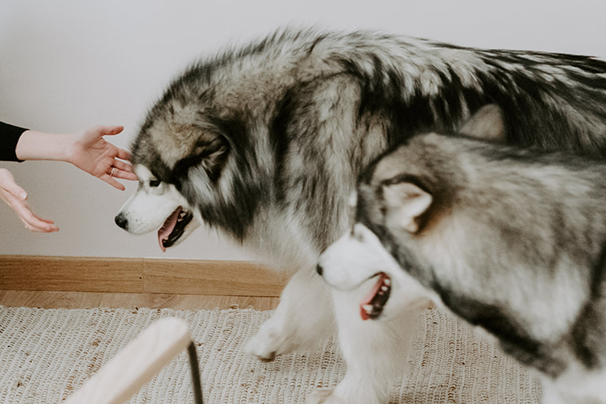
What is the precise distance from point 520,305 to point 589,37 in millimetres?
1167

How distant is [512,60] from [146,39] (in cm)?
88

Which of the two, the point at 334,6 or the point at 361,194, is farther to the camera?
the point at 334,6

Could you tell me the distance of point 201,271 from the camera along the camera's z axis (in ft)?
8.34

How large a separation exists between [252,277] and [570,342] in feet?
4.31

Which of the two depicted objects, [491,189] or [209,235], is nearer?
[491,189]

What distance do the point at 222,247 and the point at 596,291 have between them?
1368 millimetres

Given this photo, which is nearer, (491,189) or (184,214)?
(491,189)

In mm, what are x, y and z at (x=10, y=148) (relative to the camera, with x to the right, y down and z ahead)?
(-635, -115, 2216)

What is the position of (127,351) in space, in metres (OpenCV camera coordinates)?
(-0.17, 0.14, 0.98)

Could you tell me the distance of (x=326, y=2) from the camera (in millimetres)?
2287

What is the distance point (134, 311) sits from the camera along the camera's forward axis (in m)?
2.48

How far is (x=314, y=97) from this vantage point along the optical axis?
5.97ft

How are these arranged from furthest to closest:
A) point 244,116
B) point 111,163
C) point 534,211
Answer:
point 111,163 → point 244,116 → point 534,211

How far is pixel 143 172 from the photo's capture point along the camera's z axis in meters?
1.95

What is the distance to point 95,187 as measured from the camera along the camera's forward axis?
2477 millimetres

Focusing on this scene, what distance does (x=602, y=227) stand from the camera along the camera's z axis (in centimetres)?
127

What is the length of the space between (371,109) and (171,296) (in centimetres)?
97

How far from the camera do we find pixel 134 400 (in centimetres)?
211

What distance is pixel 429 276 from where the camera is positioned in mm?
1318

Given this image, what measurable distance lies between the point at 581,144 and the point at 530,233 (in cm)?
57

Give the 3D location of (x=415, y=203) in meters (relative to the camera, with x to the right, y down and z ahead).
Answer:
(0.13, 0.00, 1.27)

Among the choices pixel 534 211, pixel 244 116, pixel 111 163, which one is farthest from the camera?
pixel 111 163
